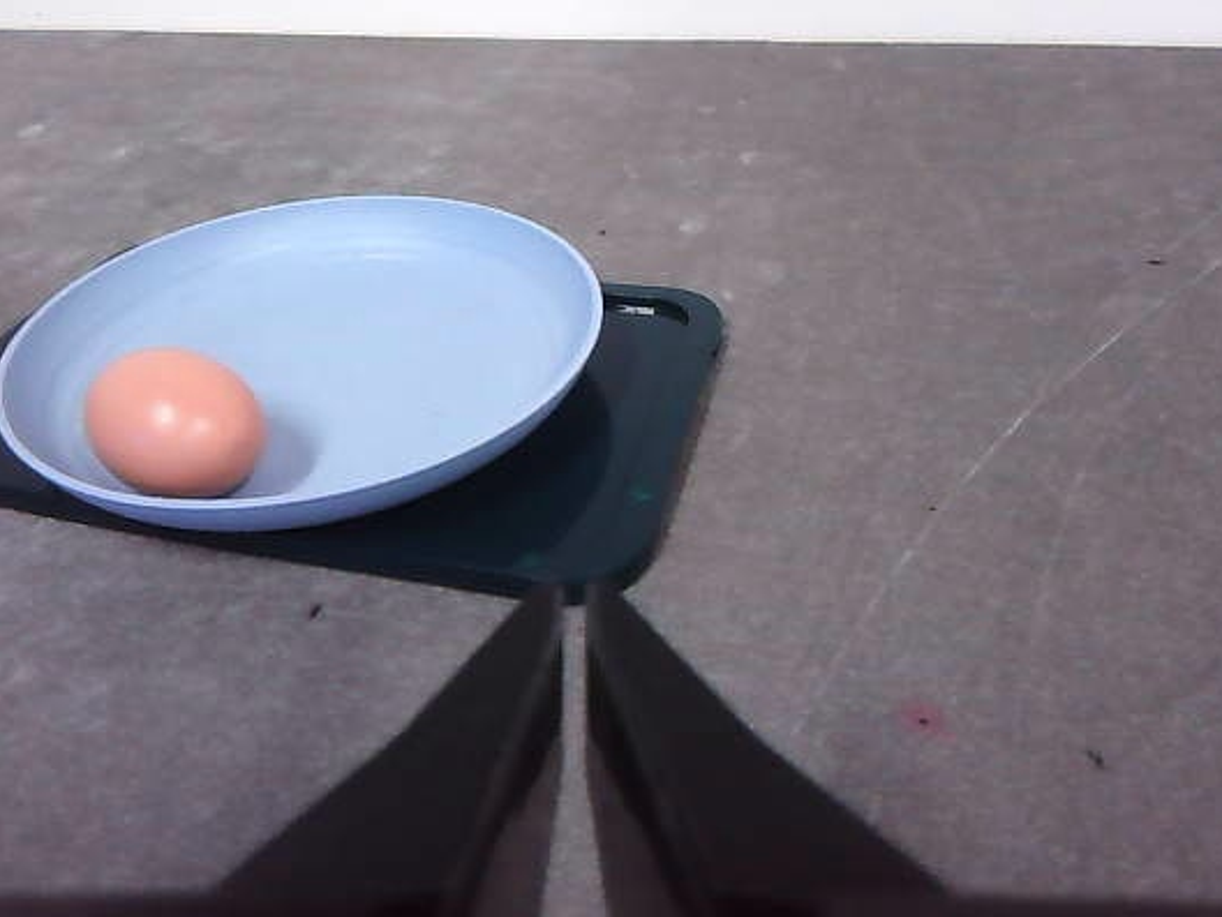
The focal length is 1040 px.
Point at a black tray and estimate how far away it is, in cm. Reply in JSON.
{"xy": [608, 479], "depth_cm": 32.1}
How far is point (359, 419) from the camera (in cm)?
35.5
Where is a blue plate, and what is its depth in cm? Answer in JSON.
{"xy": [414, 308], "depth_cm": 40.8}
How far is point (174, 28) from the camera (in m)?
0.805
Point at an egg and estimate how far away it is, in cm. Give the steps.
Pixel: (174, 421)
Endpoints: (84, 423), (266, 423)
Apparent size = 266 - 84 = 182 px
Physical size ≈ 5.1 cm
Distance = focal length × physical size / apparent size = 1040 × 5.1 / 182 = 29.1 cm
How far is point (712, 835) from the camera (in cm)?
7.1
